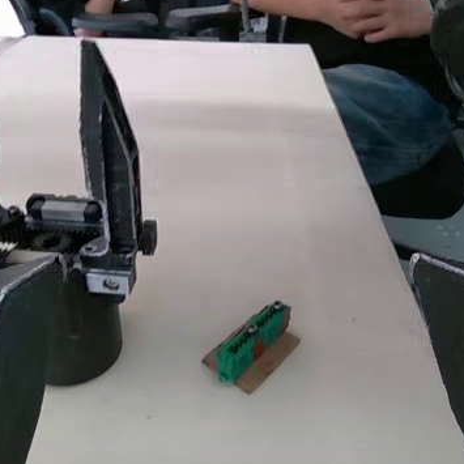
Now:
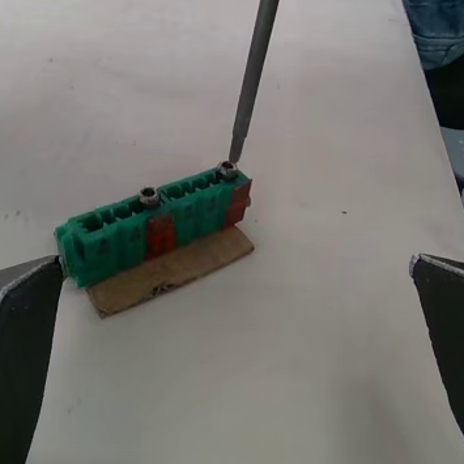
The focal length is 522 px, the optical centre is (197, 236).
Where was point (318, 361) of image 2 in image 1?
[357, 396]
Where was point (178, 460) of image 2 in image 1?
[303, 448]
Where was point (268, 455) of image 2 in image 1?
[343, 441]
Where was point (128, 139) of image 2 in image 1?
[226, 292]
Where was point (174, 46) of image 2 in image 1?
[232, 228]
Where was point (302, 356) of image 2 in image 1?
[349, 395]
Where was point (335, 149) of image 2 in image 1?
[342, 282]
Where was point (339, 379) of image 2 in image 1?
[369, 403]
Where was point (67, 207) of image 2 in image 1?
[207, 336]
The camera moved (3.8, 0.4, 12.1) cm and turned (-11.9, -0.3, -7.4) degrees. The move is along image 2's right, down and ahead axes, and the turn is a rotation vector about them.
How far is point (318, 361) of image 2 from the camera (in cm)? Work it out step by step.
In image 1: (357, 396)
Lens distortion: small
Corrected for the turn = (357, 396) rotated by (11.9, 0.3, 7.4) degrees = (339, 302)
Parallax in y = 302 - 361 = -59 px
Pixels from centre = 302 - 236 = 66 px
Depth = (focal length × move down - pixels from centre × move ahead) / parallax = (522 × 0.4 - 66 × 12.1) / (-59) = (208.8 - 798.6) / (-59) = -589.8 / (-59) = 10.0 cm
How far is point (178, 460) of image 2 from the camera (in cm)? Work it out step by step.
In image 1: (303, 448)
Lens distortion: small
Corrected for the turn = (303, 448) rotated by (11.9, 0.3, 7.4) degrees = (280, 341)
Parallax in y = 341 - 460 = -119 px
Pixels from centre = 341 - 236 = 105 px
Depth = (focal length × move down - pixels from centre × move ahead) / parallax = (522 × 0.4 - 105 × 12.1) / (-119) = (208.8 - 1270.5) / (-119) = -1061.7 / (-119) = 8.9 cm
